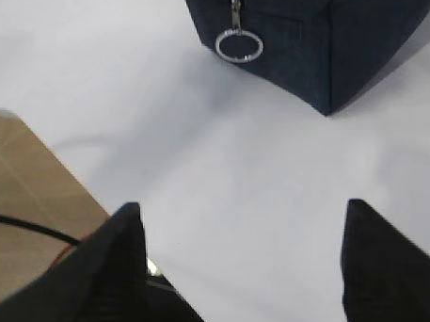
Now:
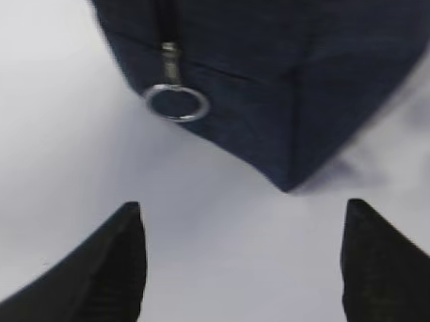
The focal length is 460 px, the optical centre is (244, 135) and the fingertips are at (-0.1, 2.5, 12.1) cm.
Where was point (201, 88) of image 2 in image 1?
[257, 31]
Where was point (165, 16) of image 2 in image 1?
out of view
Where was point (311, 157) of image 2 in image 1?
[344, 83]
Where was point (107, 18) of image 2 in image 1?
out of view
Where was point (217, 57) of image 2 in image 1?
[269, 4]
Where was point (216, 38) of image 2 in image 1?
out of view
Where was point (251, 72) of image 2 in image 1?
[291, 12]
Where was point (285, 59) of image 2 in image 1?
[318, 1]
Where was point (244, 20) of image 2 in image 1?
out of view
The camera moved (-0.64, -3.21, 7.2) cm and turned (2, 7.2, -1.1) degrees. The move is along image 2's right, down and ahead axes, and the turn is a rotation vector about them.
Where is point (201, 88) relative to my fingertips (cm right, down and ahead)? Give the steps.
Match in image 1: (257, 31)
Lens distortion: small
Corrected for the turn = (257, 31) rotated by (-2, -7.2, 1.1) degrees = (201, 47)
Shift in y = 47 - 88 = -41 px
Pixels from centre = 47 - 135 = -88 px
Depth = (focal length × move down - pixels from centre × move ahead) / shift = (460 × (-3.21) - (-88) × 7.2) / (-41) = (-1476.6 - (-633.6)) / (-41) = -843 / (-41) = 20.6 cm
Right of the camera = (x - centre x) × depth / focal length = (201 - 244) × 20.6 / 460 = -1.9 cm
Down from the camera = (y - centre y) × depth / focal length = (88 - 135) × 20.6 / 460 = -2.1 cm
From the fingertips = (right, down, depth) - fingertips = (-1.9, -2.1, 20.6) - (-0.1, 2.5, 12.1) = (-1.8, -4.6, 8.5) cm
Between the fingers? no
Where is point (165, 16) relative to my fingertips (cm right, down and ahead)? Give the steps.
Match in image 1: out of view, so can't triangulate
Depth by eye ≈ 18.0 cm
Right of the camera = (x - centre x) × depth / focal length = (165 - 244) × 18.0 / 460 = -3.1 cm
Down from the camera = (y - centre y) × depth / focal length = (16 - 135) × 18.0 / 460 = -4.7 cm
From the fingertips = (right, down, depth) - fingertips = (-3.1, -4.7, 18.0) - (-0.1, 2.5, 12.1) = (-3.0, -7.2, 5.9) cm
Between the fingers? no
